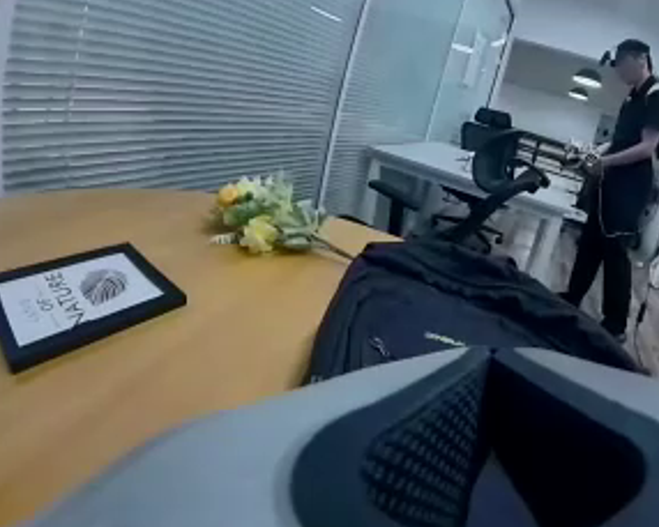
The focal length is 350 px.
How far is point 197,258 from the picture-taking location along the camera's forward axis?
54.3 centimetres

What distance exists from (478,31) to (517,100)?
172.9 centimetres

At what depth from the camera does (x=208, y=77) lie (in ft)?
2.856

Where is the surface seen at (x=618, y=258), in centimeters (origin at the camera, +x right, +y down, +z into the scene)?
(136.2, 4.7, 130.6)

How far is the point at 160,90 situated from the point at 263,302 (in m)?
0.629

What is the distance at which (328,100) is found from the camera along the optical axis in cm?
128.2

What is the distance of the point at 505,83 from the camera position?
3.543m

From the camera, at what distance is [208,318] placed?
1.422 feet

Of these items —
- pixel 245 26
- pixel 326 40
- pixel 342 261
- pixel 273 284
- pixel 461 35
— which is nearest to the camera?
pixel 273 284

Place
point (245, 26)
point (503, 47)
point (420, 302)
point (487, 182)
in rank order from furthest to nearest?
point (503, 47)
point (245, 26)
point (487, 182)
point (420, 302)

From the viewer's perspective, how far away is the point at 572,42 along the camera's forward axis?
8.680ft

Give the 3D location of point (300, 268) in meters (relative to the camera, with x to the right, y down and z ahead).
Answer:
(-0.044, 0.007, 0.568)

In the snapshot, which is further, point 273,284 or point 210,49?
point 210,49

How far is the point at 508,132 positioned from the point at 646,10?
3.739 metres

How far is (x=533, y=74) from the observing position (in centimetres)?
326.6

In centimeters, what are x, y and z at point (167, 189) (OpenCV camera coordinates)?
(-34.1, -13.7, 74.8)

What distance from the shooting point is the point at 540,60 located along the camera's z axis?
123.39 inches

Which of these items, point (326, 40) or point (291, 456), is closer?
point (291, 456)

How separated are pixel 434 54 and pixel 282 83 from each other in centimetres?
125.7

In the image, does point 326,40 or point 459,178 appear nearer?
point 326,40

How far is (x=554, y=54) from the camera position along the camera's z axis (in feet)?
9.790

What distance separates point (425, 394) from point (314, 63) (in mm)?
1267
